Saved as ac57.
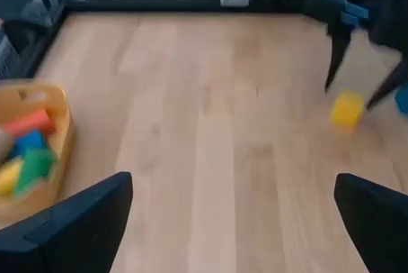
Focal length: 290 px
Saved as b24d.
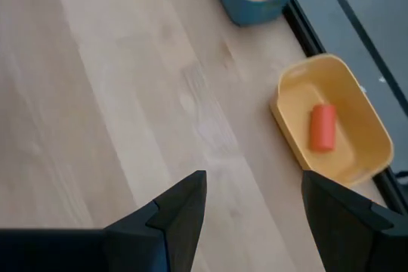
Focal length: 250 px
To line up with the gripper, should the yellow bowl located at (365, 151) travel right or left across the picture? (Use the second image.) left
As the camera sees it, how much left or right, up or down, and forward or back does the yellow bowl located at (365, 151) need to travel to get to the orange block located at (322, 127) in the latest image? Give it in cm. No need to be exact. left 6cm, up 3cm, back 0cm
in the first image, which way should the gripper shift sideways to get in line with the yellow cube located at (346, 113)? right
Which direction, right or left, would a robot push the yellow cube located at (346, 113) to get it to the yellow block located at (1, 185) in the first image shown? left
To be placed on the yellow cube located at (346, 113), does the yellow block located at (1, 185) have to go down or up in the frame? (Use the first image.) up
